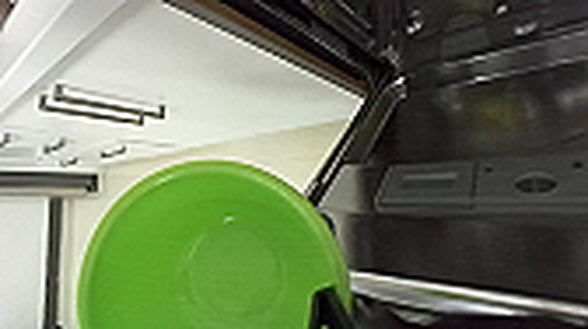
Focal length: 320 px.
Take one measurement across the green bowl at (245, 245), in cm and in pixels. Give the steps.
Actual span: about 12.9 cm
Opposite edges: (89, 245), (337, 245)
Span in pixels = 337 - 89 = 248 px
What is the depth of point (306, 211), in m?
0.160
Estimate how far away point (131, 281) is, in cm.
17.2
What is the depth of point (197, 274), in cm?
18.6
